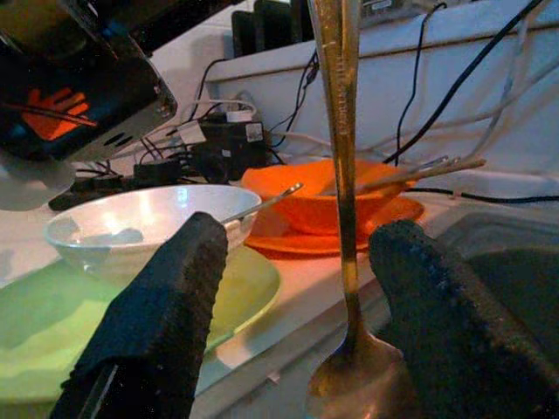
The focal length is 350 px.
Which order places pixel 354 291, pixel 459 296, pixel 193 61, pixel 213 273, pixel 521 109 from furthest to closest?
pixel 193 61 > pixel 521 109 > pixel 354 291 > pixel 213 273 > pixel 459 296

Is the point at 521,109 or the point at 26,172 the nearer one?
the point at 26,172

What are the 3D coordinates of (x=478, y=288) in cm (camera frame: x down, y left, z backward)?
(1.6, -3.8, -6.7)

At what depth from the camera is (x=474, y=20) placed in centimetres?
39.8

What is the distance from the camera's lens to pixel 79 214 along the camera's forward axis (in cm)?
30.2

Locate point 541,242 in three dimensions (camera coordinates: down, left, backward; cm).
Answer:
(3.4, -24.6, -32.7)

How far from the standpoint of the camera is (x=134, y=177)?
0.526 metres

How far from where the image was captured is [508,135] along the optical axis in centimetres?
40.4

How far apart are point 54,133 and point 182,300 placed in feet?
0.251

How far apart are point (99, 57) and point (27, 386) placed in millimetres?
174

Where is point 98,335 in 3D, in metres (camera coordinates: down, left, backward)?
(0.023, 0.031, -0.061)

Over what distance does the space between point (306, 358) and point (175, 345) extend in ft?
0.514

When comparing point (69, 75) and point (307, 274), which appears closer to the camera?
point (69, 75)

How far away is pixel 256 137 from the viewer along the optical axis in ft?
2.240

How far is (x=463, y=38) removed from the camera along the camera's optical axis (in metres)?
0.412

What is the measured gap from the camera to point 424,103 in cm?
46.3

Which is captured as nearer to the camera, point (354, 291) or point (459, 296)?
point (459, 296)

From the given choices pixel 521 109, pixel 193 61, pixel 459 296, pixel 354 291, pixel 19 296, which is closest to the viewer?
pixel 459 296

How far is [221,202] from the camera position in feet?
1.052

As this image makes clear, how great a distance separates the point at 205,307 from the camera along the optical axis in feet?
0.257

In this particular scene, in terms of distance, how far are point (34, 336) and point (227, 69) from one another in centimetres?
66.6

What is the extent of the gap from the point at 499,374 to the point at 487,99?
0.432 metres

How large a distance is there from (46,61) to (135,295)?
0.271 ft
